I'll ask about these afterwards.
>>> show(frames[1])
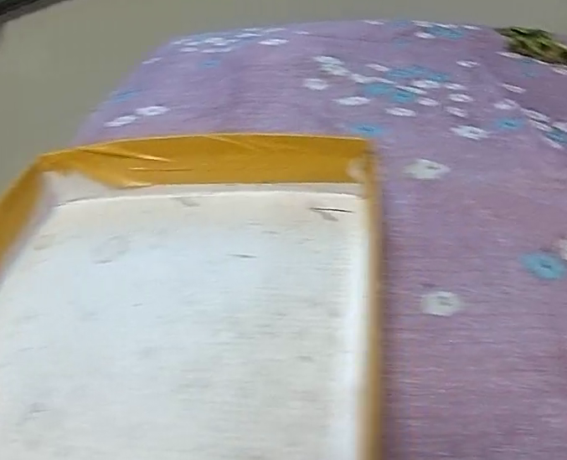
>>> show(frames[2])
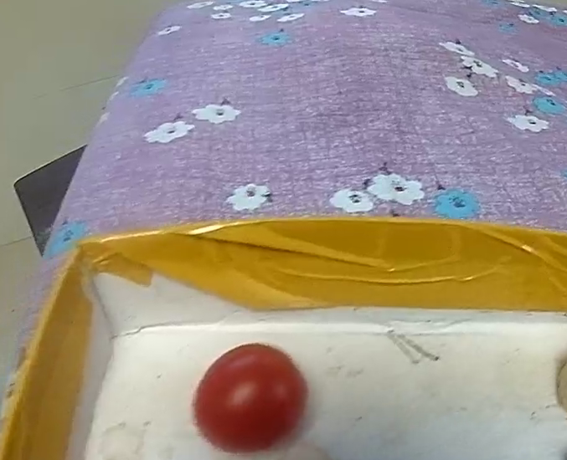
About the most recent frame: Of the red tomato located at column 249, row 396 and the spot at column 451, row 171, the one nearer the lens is the red tomato located at column 249, row 396.
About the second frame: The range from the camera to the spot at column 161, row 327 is 173 mm.
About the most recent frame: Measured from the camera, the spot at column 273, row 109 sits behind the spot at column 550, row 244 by 149 mm.
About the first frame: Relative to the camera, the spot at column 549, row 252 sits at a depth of 272 mm.
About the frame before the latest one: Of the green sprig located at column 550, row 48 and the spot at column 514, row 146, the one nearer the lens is the spot at column 514, row 146.
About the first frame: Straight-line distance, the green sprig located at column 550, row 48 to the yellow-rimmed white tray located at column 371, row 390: 550 mm.
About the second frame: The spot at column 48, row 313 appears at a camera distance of 130 mm.
